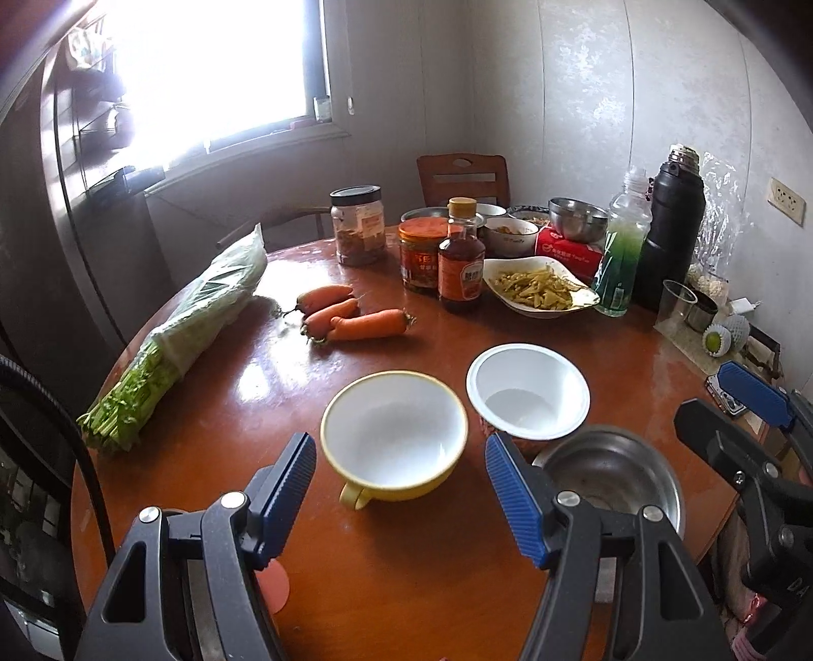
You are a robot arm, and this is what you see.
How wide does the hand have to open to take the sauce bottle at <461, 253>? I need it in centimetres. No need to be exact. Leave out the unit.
6
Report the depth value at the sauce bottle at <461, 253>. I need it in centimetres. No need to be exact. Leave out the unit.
37
